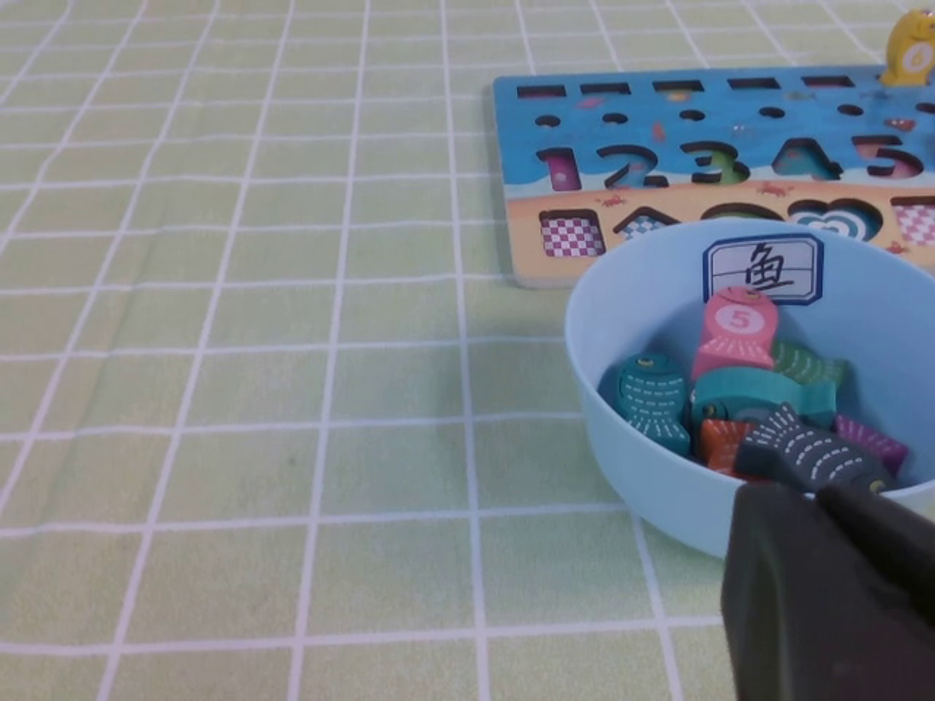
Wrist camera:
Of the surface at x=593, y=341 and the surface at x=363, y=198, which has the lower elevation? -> The surface at x=363, y=198
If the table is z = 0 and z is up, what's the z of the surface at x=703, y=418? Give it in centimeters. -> 1.6 centimeters
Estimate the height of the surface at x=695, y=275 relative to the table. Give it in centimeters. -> 3.0 centimeters
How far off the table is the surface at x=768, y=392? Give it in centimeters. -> 2.6 centimeters
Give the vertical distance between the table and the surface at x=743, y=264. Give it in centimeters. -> 3.4 centimeters
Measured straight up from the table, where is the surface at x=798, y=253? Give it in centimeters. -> 3.9 centimeters
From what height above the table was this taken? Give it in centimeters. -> 21.1 centimeters
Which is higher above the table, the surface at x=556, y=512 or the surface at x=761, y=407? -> The surface at x=761, y=407
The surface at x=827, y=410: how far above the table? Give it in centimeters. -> 2.4 centimeters
